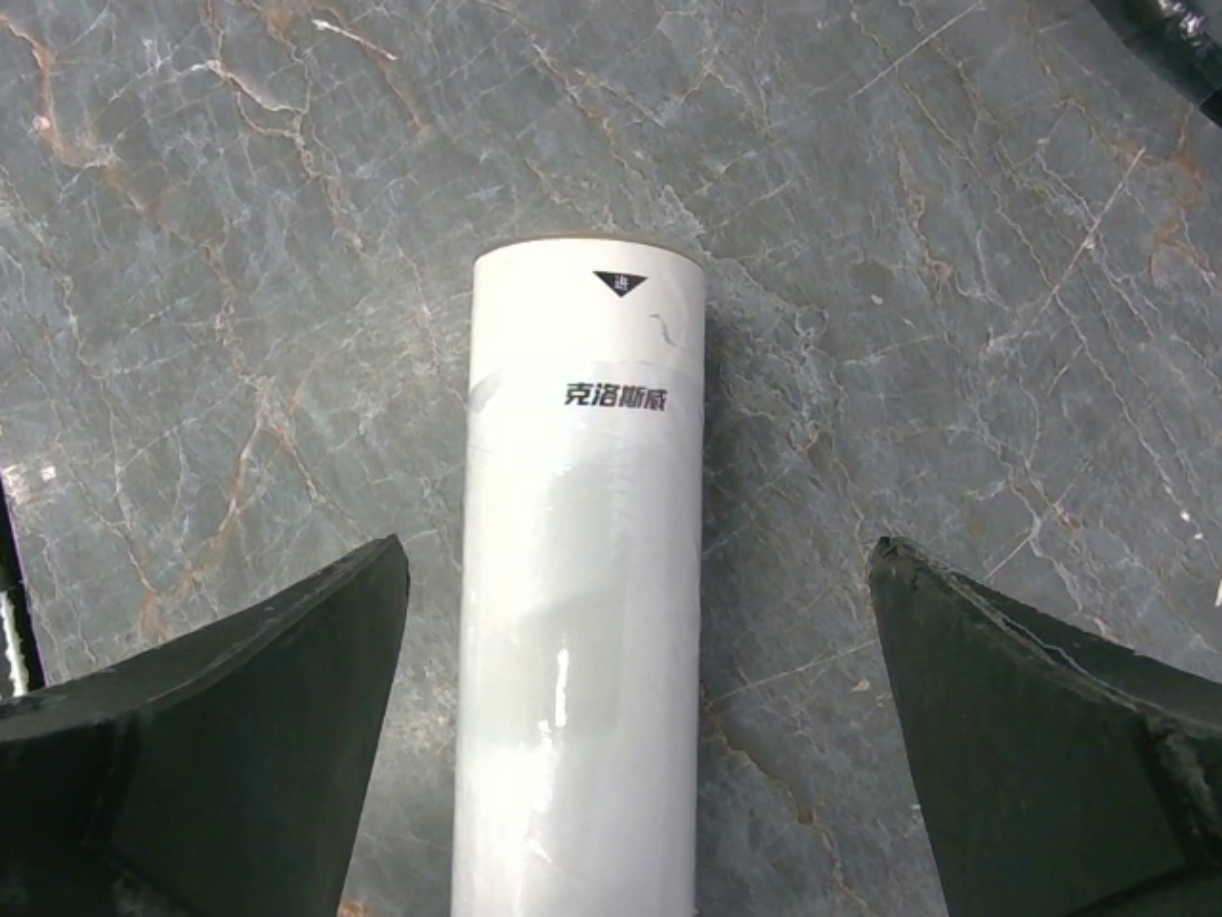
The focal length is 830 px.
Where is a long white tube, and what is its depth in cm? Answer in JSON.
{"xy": [581, 600], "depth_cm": 20.2}
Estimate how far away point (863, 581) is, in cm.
25.6
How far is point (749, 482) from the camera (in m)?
0.261
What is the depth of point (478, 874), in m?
0.205
